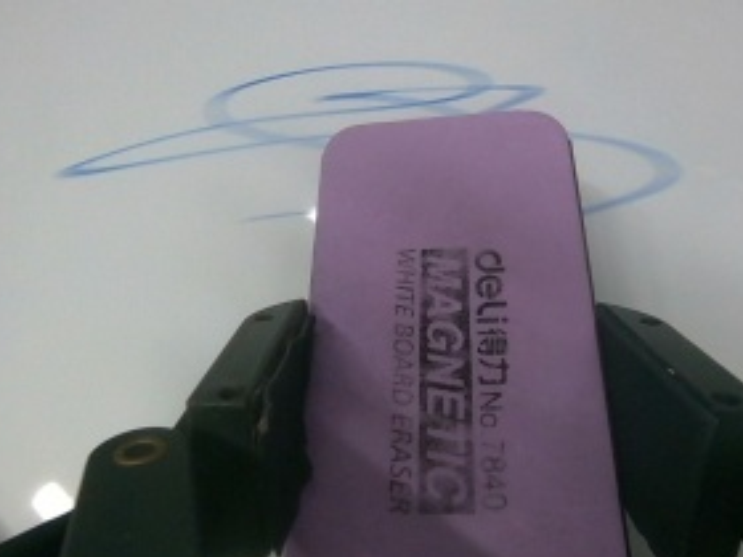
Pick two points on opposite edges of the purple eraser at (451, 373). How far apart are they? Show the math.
Physical size ≈ 4.1 cm
Opposite edges: (314, 373), (598, 373)
Apparent size = 598 - 314 = 284 px
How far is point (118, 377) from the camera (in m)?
0.14
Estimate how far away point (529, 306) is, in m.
0.09
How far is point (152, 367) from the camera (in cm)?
13.7
